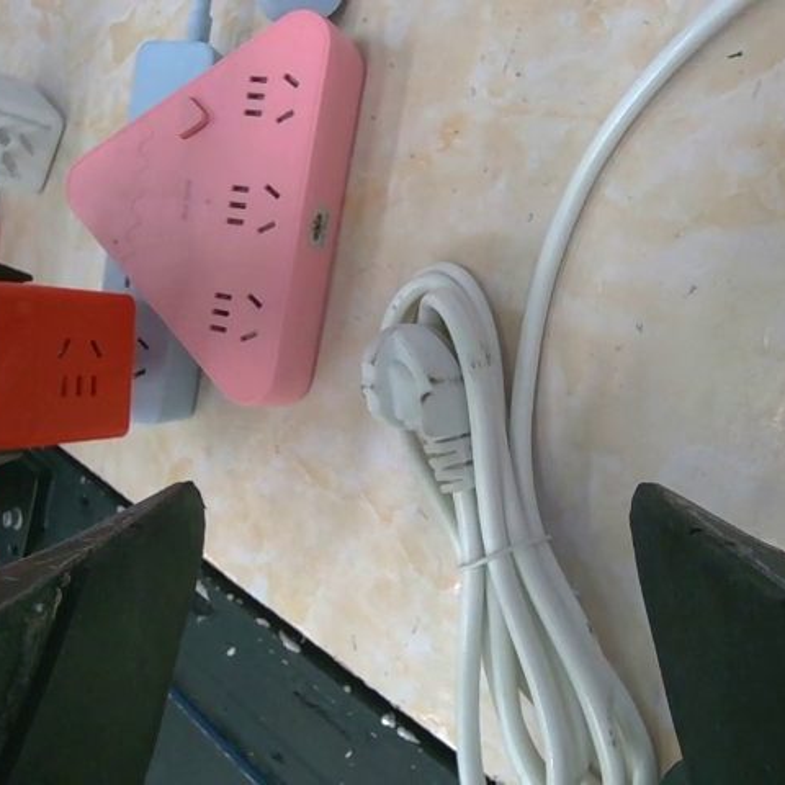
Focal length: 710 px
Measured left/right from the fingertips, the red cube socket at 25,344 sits 14.2 centimeters left.
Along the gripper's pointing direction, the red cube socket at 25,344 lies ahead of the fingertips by 9.6 centimeters.
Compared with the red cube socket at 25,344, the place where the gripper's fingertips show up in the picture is lower.
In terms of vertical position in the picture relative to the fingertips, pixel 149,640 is further down.
